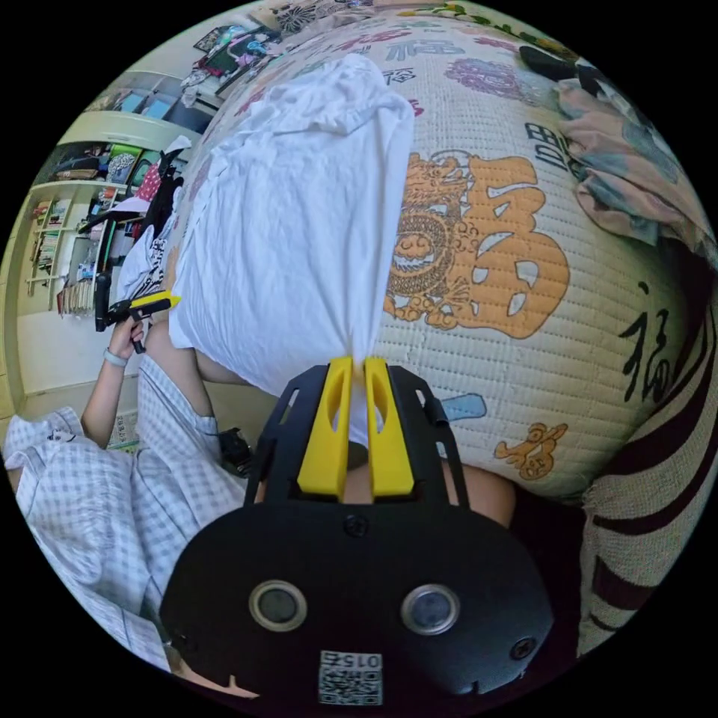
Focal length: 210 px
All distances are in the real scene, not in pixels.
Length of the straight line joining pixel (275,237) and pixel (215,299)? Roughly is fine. 14 centimeters.
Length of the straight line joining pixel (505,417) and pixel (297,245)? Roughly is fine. 23 centimeters.
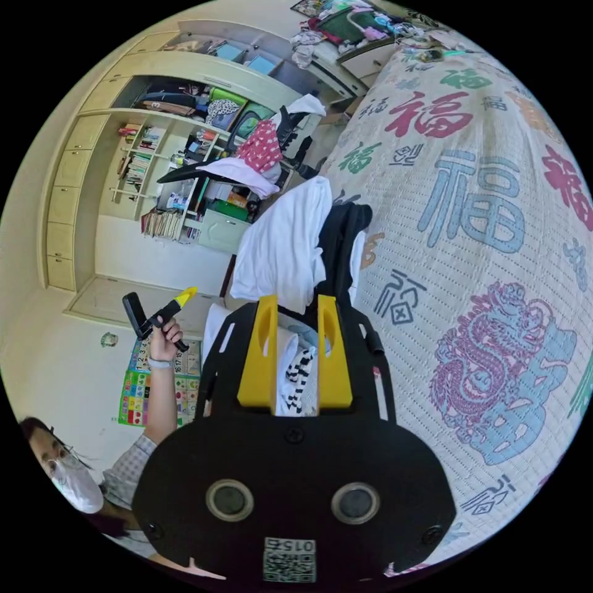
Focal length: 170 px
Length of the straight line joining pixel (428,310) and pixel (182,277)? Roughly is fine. 263 centimeters.
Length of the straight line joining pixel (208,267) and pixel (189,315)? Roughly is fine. 74 centimeters.
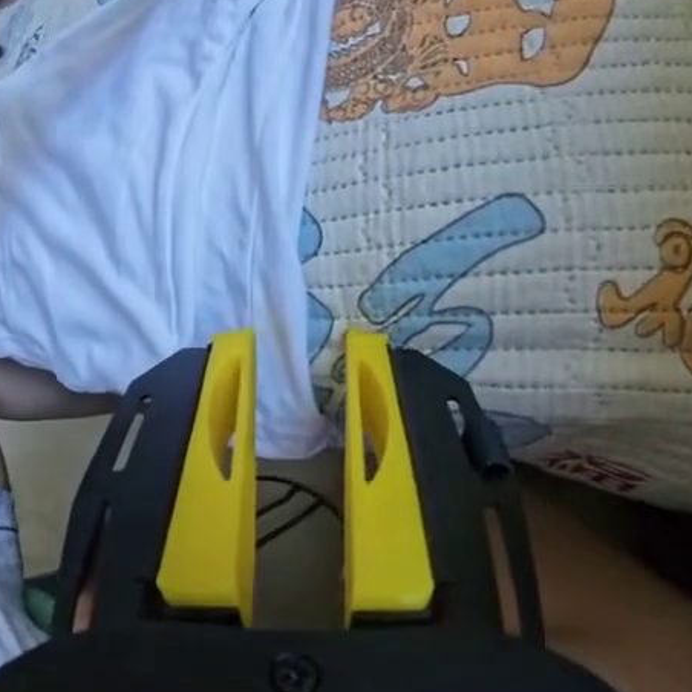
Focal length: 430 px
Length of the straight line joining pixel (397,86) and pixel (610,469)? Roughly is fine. 16 centimeters.
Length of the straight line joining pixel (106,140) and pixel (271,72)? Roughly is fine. 13 centimeters.
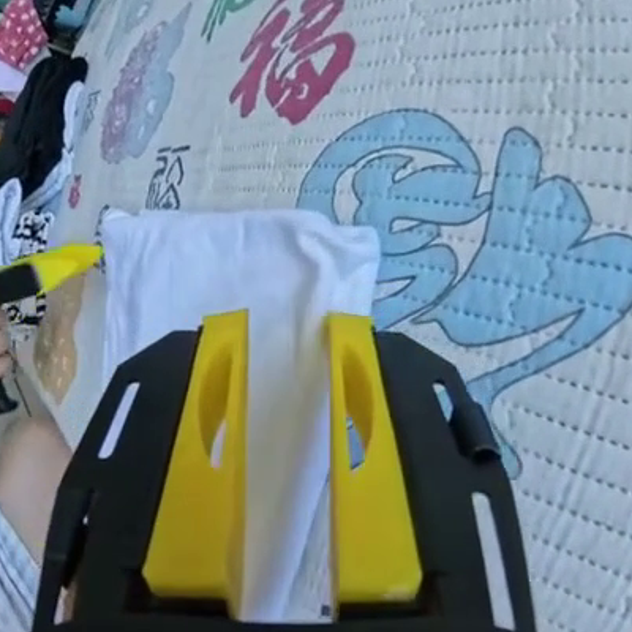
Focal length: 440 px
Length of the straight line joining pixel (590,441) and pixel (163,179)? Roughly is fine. 30 centimeters.
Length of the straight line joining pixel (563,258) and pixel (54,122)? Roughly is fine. 60 centimeters.
